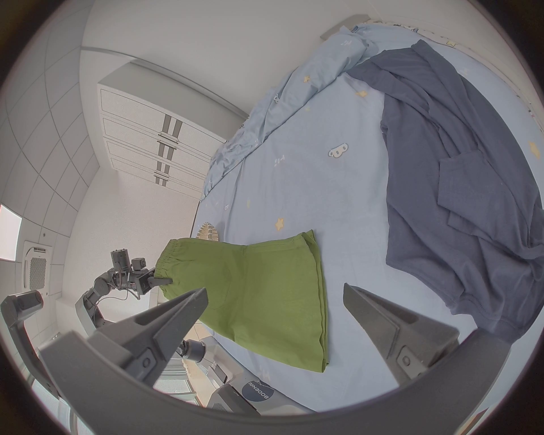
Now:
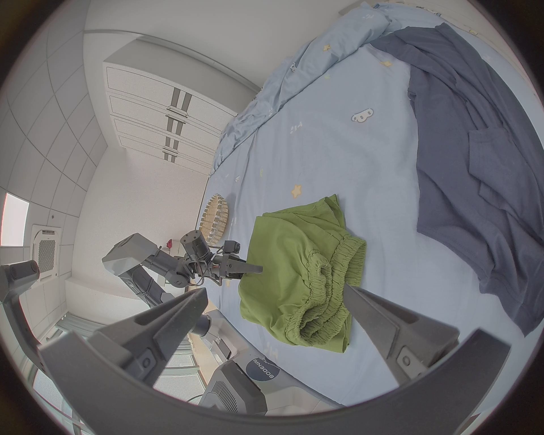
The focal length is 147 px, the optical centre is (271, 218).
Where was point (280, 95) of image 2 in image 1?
[265, 127]
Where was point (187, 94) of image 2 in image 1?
[178, 121]
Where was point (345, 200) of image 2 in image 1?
[322, 234]
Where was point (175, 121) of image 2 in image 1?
[166, 146]
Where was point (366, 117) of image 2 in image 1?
[341, 152]
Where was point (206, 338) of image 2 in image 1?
[202, 364]
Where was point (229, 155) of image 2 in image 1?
[218, 183]
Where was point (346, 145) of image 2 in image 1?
[323, 181]
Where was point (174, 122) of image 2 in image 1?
[166, 147]
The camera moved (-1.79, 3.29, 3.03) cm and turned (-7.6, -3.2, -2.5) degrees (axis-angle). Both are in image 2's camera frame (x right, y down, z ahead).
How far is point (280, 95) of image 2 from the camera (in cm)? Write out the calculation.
In image 1: (265, 127)
Lens distortion: too large to triangulate
Depth ≈ 53.1 cm
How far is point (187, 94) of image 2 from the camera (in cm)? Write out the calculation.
In image 1: (178, 121)
Lens distortion: too large to triangulate
Depth ≈ 96.2 cm
